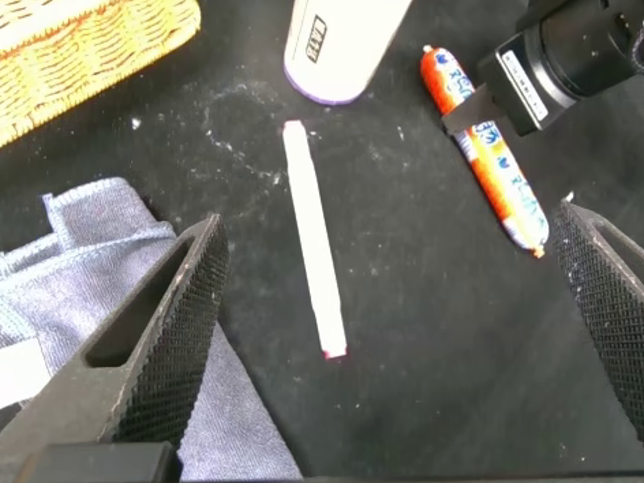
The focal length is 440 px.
- estimated depth of the spot at pixel [285, 218]: 0.28 m.
- the spot at pixel [550, 63] distance to camera: 0.23 m.
- closer one (the spot at pixel [51, 246], the spot at pixel [386, 340]): The spot at pixel [51, 246].
